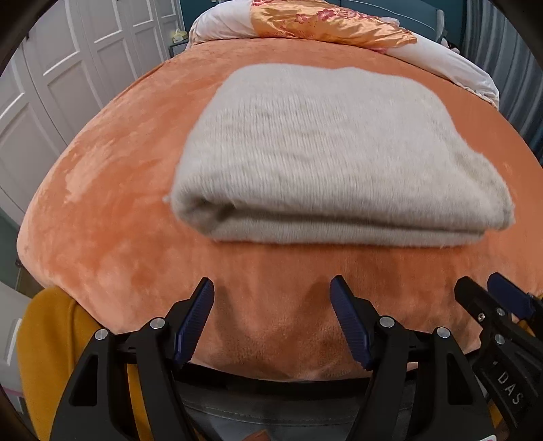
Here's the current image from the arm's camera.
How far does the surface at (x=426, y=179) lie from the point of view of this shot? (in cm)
That's 9.8 cm.
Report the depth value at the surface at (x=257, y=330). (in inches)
The camera is 4.5 in from the surface at (x=257, y=330).
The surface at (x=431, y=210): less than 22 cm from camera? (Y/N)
Y
